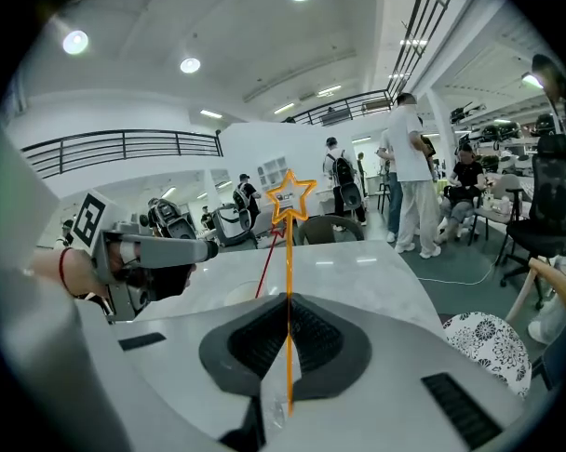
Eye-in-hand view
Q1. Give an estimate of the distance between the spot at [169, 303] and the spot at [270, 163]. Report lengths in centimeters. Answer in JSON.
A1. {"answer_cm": 389.6}

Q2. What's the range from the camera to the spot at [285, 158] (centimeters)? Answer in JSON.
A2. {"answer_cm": 353.7}

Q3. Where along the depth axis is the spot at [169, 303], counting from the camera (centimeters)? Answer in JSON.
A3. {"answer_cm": 40.4}

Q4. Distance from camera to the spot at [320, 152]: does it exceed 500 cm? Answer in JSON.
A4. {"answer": false}

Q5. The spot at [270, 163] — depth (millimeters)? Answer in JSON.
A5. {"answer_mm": 3720}

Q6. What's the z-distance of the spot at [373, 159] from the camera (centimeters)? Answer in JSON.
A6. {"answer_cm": 446.1}

